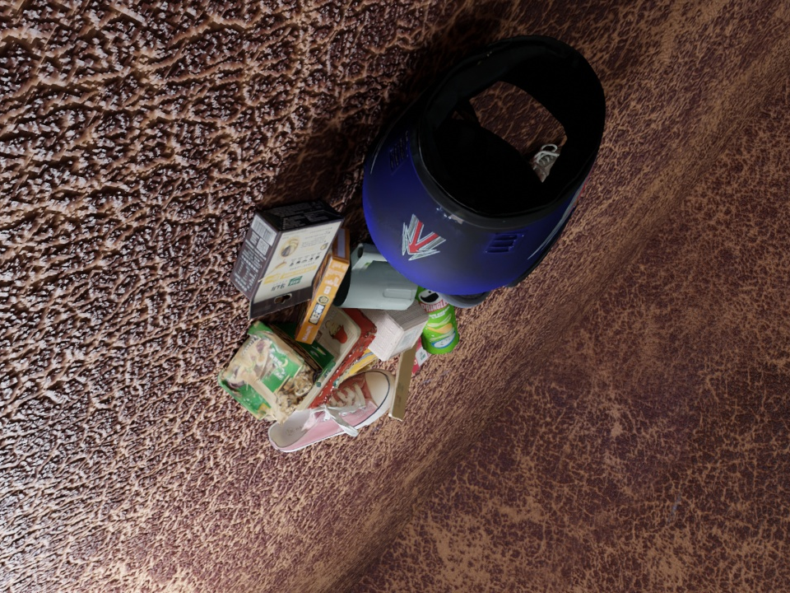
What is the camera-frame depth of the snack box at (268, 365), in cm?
105.7
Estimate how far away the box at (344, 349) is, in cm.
115.0
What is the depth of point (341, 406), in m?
1.25
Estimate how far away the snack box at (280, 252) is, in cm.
89.7
